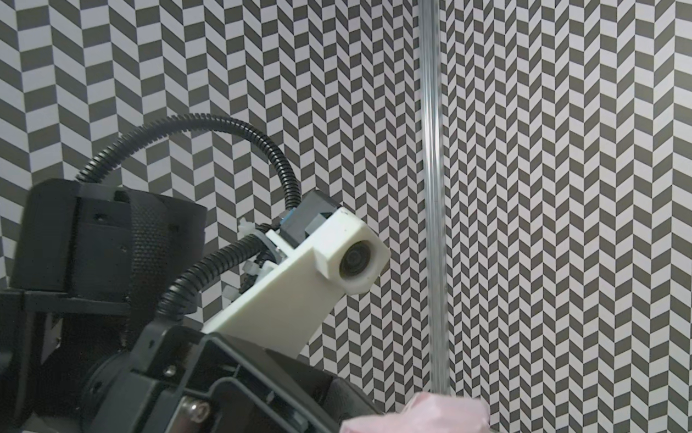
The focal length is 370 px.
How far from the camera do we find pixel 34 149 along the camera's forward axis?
53.4 centimetres

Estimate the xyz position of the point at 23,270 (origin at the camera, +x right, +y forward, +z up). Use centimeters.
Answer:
(-14.4, 21.6, -2.6)

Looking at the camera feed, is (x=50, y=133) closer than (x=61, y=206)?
No

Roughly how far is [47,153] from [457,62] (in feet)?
2.116

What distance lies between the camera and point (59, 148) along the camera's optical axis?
1.782 feet

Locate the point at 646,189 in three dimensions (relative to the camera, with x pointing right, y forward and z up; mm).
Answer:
(409, 426, 40)

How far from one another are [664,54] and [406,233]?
51.5cm

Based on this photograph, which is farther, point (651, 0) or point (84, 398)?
point (651, 0)

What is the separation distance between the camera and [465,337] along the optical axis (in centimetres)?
72.4

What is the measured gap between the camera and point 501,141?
0.650m

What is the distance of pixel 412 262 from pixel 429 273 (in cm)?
5.0

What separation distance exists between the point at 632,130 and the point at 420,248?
45.5cm

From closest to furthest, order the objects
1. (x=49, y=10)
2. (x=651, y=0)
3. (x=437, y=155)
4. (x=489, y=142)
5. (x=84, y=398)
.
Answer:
(x=84, y=398) < (x=651, y=0) < (x=49, y=10) < (x=489, y=142) < (x=437, y=155)

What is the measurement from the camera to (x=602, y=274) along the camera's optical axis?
18.65 inches

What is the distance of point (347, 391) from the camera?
0.580ft

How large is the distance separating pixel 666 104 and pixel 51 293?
0.611 meters

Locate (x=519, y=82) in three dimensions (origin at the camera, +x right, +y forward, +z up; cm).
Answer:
(30.7, 62.0, 22.3)

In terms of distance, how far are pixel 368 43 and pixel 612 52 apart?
1.462 ft

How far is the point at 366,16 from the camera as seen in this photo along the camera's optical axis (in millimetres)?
775

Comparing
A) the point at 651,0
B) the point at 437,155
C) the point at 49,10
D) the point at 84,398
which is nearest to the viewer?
the point at 84,398

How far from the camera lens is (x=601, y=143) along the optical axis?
0.485 m

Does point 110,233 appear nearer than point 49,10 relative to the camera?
Yes

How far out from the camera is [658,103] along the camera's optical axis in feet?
1.378
